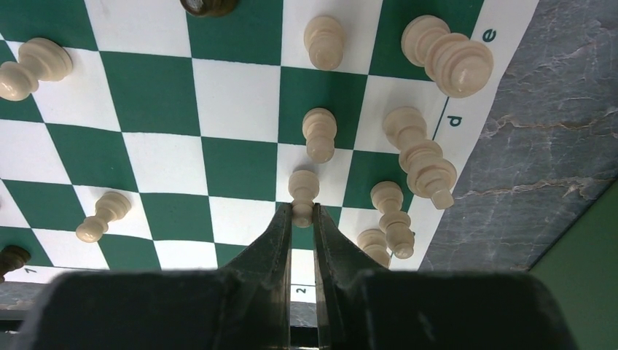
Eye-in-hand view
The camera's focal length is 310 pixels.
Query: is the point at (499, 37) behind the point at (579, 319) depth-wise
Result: No
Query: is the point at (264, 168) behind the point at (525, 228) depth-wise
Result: No
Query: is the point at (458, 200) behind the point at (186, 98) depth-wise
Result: Yes
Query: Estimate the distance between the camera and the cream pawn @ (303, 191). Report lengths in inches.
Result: Roughly 6.0 inches
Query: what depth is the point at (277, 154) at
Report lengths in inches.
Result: Roughly 6.2 inches
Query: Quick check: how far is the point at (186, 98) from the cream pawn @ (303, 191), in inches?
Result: Roughly 2.7 inches
